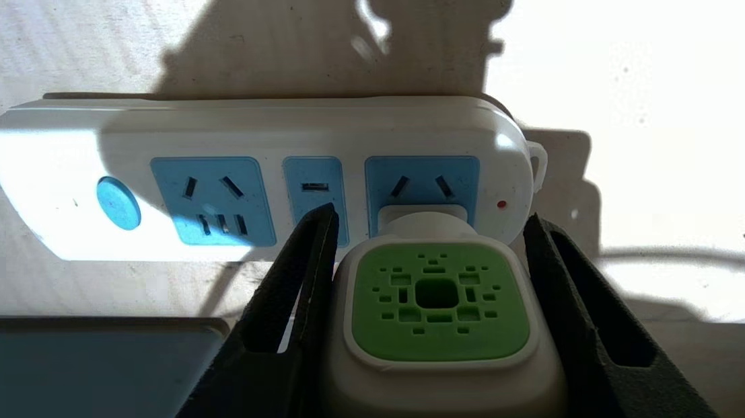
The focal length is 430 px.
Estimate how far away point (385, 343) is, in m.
0.079
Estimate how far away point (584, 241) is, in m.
0.204
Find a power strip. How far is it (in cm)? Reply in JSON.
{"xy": [143, 181], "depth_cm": 15.4}
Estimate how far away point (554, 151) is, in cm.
17.9
